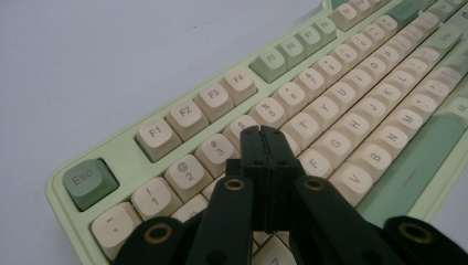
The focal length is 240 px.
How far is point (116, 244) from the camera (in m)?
0.098
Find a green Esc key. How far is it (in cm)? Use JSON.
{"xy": [89, 181], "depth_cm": 10.8}
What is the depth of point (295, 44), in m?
0.162
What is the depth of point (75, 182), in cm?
10.6
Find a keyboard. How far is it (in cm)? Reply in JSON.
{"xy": [354, 84], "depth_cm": 15.4}
